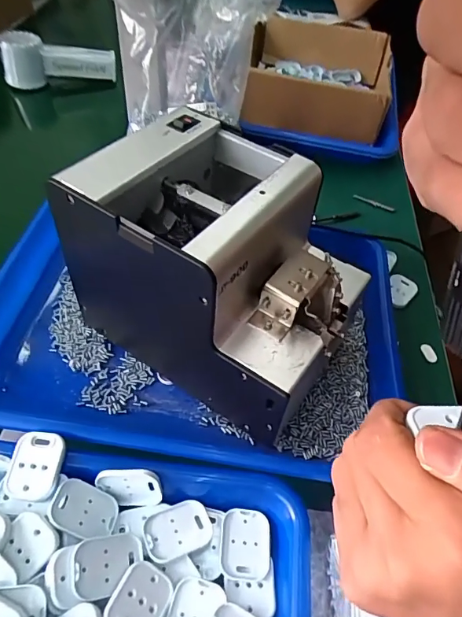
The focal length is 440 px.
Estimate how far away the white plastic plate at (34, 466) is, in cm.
26.9
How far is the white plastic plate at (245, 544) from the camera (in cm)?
27.0
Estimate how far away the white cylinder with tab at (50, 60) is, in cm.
60.6
